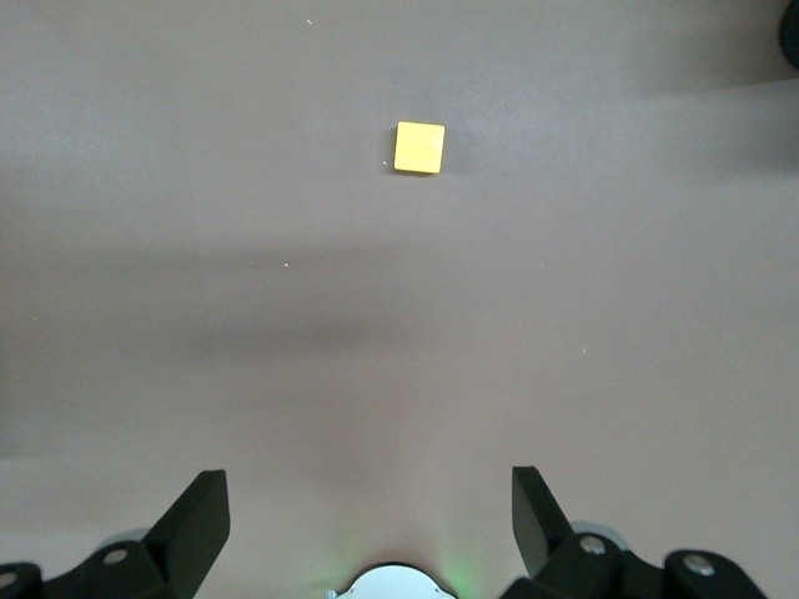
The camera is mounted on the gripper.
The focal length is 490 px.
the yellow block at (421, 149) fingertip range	41.6 centimetres
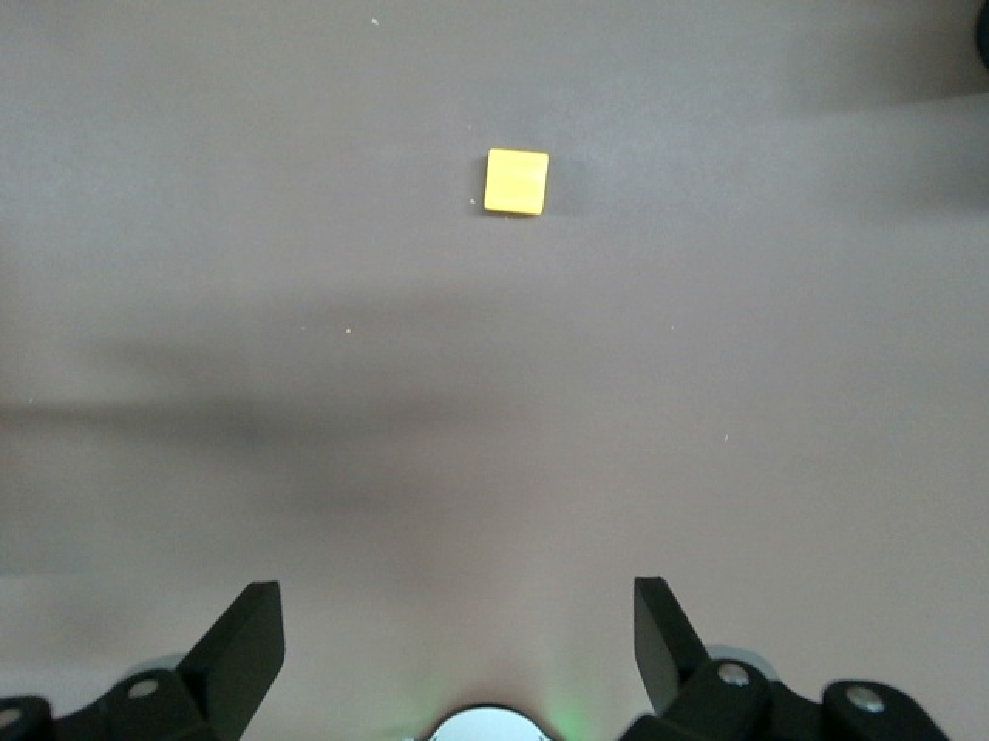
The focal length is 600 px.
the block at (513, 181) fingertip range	40.1 centimetres
